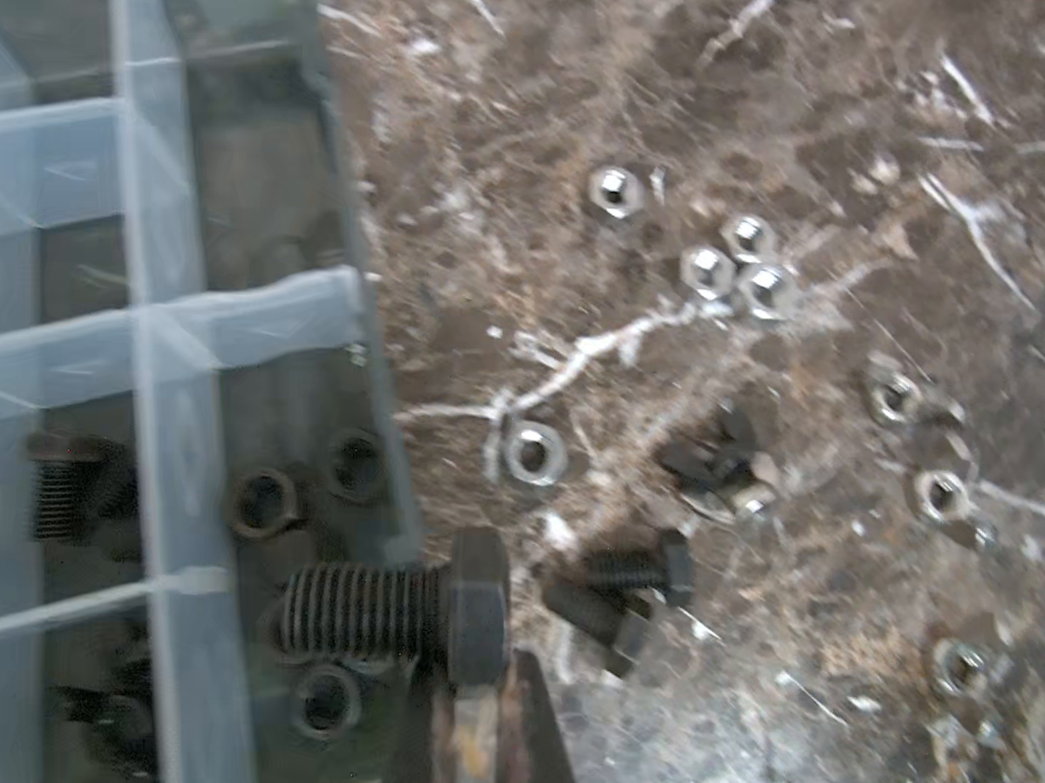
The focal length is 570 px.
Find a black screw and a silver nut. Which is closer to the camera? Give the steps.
Black screw: pixel (663, 567), depth: about 19.1 cm
Silver nut: pixel (618, 191), depth: about 25.1 cm
Compare the depths: 19.1 < 25.1
Closer: black screw
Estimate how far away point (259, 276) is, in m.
0.233
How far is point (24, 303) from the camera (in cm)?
21.5
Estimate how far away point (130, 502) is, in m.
0.202
